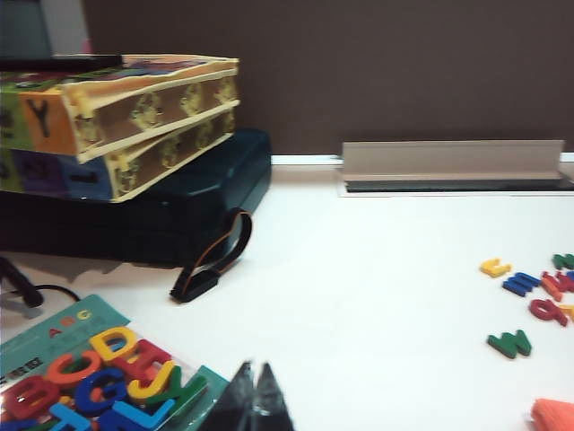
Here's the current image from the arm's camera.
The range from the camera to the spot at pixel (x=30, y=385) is 25.7 cm.
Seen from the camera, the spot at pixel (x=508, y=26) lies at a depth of 63.2 cm.
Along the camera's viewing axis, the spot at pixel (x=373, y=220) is 54.9 cm out.
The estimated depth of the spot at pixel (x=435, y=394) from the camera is 29.5 cm.
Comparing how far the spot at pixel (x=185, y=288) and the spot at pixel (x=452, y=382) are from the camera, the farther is the spot at pixel (x=185, y=288).
